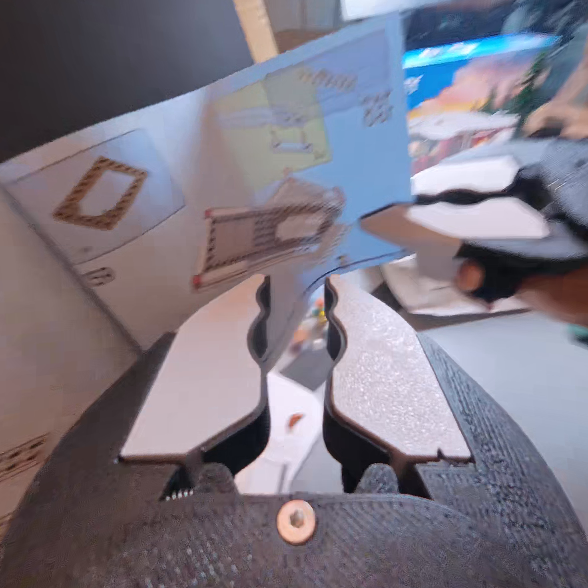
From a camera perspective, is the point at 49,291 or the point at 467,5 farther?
the point at 467,5

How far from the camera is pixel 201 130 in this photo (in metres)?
0.14

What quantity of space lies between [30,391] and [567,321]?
29.4cm

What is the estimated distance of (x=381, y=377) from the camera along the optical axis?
8.0cm

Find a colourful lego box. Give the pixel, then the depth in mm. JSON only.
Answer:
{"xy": [467, 91], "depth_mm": 426}

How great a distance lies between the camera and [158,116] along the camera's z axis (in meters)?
0.13

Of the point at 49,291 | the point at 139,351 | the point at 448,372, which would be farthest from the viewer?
the point at 139,351

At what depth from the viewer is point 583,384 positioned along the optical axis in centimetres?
32.3

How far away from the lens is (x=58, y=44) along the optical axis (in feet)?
0.38

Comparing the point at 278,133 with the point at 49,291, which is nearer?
the point at 49,291

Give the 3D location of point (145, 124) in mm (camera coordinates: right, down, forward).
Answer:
(-56, -63, 124)

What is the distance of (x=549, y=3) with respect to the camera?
8.537 ft

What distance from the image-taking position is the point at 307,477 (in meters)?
0.29

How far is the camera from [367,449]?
0.216 feet

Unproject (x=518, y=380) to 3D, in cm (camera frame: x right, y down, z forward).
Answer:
(23.7, 9.2, 33.4)

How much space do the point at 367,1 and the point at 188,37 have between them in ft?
1.23

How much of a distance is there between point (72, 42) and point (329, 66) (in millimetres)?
98

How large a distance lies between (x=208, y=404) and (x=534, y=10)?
3870mm

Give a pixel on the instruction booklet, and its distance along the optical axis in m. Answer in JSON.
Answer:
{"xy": [114, 233], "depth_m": 0.122}
